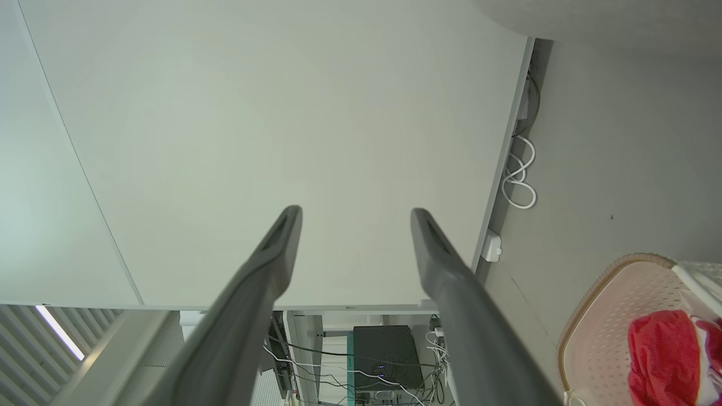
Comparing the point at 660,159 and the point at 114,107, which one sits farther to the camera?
the point at 114,107

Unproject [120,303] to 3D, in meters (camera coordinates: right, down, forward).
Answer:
(-0.846, 0.366, 0.944)

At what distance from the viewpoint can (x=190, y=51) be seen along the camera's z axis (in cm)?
60.3

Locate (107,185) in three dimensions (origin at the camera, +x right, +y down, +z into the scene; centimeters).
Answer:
(-69.8, -4.4, 74.2)

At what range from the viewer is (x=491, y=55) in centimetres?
64.0

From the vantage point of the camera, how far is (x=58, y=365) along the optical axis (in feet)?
6.938

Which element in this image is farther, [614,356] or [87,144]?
[87,144]

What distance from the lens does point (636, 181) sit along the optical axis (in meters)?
0.459

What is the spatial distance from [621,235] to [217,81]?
2.948 feet

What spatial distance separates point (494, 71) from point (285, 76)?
0.503 metres

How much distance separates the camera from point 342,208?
81.7 cm

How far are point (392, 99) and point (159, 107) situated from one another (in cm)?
56.8

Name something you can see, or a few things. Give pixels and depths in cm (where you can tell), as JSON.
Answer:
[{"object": "basket", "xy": [609, 315], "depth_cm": 39.4}, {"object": "clothing", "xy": [665, 349]}]

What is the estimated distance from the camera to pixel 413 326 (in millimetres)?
2172

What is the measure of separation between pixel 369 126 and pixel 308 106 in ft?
0.523

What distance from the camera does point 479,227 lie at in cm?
87.4

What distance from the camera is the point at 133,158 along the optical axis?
2.334 feet

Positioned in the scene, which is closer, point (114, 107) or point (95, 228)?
point (114, 107)
